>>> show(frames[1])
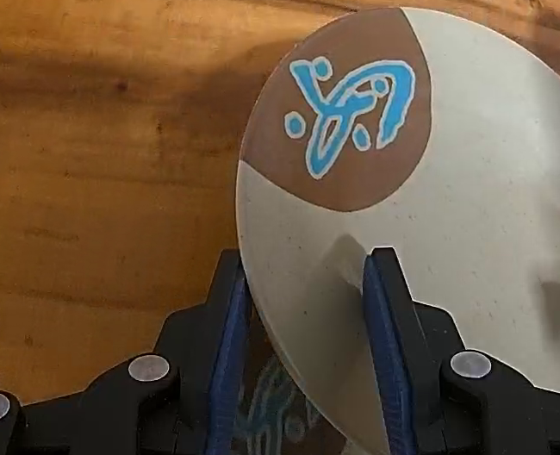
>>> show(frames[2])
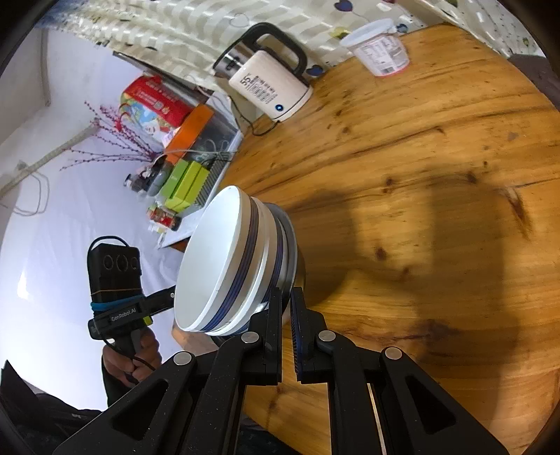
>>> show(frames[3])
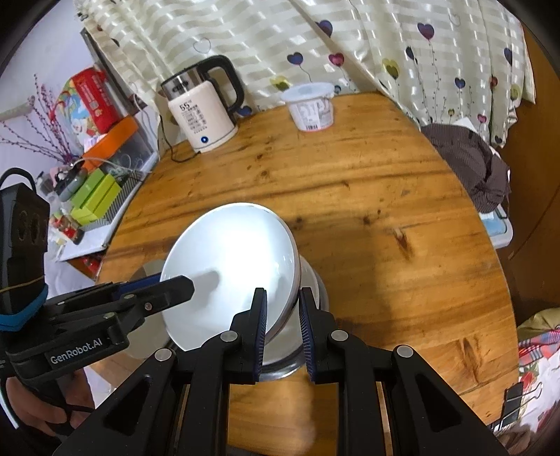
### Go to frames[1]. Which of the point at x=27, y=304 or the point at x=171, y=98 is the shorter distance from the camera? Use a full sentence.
In the depth comparison of the point at x=27, y=304 and the point at x=171, y=98, the closer one is the point at x=27, y=304.

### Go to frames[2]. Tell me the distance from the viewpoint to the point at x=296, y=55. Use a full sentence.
The estimated depth of the point at x=296, y=55 from the camera is 15 inches.

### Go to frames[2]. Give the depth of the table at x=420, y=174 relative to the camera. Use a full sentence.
The distance from the camera to the table at x=420, y=174 is 7 inches.

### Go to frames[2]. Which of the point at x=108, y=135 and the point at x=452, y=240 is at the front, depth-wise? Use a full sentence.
Of the two, the point at x=108, y=135 and the point at x=452, y=240, the one nearest the camera is the point at x=452, y=240.

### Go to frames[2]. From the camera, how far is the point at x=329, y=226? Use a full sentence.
Relative to the camera, the point at x=329, y=226 sits at a depth of 9 inches.

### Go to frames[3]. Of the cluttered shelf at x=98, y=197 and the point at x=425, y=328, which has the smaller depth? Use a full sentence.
In the depth comparison of the cluttered shelf at x=98, y=197 and the point at x=425, y=328, the closer one is the point at x=425, y=328.

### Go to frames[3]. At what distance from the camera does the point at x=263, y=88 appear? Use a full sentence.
The point at x=263, y=88 is at a depth of 21 inches.

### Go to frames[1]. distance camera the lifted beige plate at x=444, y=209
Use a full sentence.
Looking through the camera, the lifted beige plate at x=444, y=209 is about 6 inches away.

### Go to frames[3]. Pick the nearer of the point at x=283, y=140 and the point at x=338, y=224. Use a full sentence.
Of the point at x=338, y=224 and the point at x=283, y=140, the one nearer the lens is the point at x=338, y=224.

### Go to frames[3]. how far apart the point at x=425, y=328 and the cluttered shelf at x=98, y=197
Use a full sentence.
The distance separating the point at x=425, y=328 and the cluttered shelf at x=98, y=197 is roughly 33 inches.

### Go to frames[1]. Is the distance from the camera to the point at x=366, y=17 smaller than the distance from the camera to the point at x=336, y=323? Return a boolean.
False

